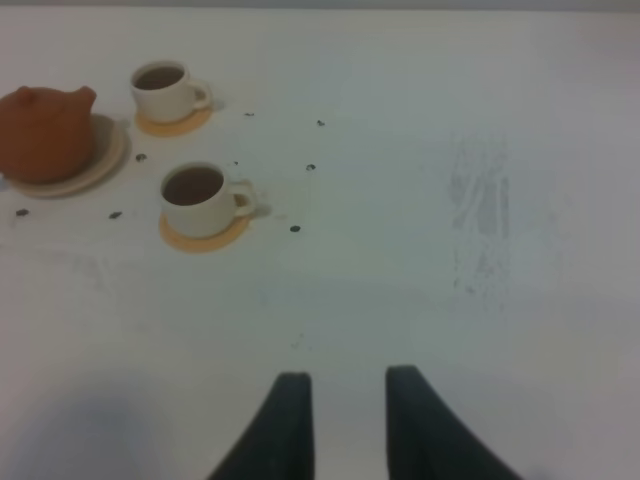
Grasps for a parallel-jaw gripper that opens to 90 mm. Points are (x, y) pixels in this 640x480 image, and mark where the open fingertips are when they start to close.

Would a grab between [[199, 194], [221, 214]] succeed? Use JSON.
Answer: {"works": false, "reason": "too_narrow"}

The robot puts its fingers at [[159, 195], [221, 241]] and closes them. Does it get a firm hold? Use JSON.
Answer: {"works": true}

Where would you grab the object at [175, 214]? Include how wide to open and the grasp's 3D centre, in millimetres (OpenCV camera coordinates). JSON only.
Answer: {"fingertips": [[148, 232], [234, 177]], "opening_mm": 84, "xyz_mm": [-104, -30, 489]}

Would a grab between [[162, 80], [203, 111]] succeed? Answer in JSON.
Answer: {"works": true}

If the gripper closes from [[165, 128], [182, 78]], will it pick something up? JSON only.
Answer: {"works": true}

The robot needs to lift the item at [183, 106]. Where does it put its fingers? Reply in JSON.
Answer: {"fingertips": [[130, 102], [220, 95]]}

